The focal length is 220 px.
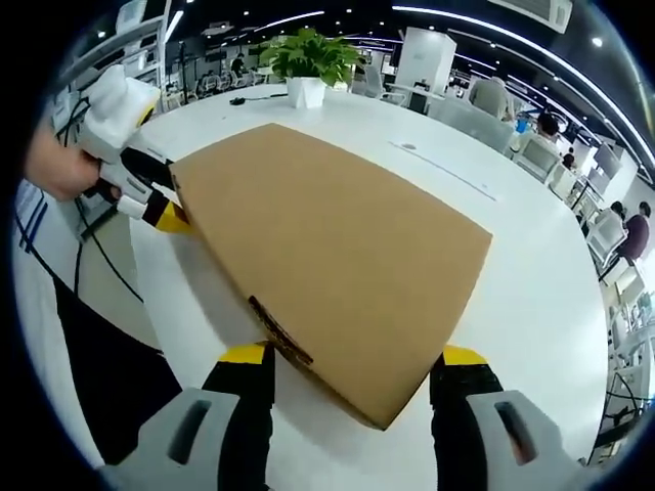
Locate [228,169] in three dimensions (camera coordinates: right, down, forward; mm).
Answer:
(-106, -75, 170)

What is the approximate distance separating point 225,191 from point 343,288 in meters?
0.121

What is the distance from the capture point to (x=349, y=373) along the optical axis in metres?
0.080

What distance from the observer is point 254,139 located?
0.211 metres

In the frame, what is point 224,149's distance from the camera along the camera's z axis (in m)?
0.194

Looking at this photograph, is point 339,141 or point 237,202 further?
point 339,141

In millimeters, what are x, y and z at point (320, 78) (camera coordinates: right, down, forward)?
(-77, -581, 555)

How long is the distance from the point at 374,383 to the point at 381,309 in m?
0.036

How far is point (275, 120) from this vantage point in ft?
1.801

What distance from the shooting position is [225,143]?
20.4 cm

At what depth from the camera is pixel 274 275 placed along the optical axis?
0.351ft

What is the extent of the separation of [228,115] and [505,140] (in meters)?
1.324

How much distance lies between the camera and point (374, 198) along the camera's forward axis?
15.5 centimetres

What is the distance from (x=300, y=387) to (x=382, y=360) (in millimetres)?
102

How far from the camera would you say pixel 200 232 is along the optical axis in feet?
0.419

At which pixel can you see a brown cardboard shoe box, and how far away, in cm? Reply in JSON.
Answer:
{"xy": [328, 246], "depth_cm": 12.2}

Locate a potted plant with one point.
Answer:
(307,61)

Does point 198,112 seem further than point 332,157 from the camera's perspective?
Yes

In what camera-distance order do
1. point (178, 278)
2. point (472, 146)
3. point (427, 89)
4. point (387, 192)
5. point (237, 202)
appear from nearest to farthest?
point (237, 202) → point (387, 192) → point (178, 278) → point (472, 146) → point (427, 89)
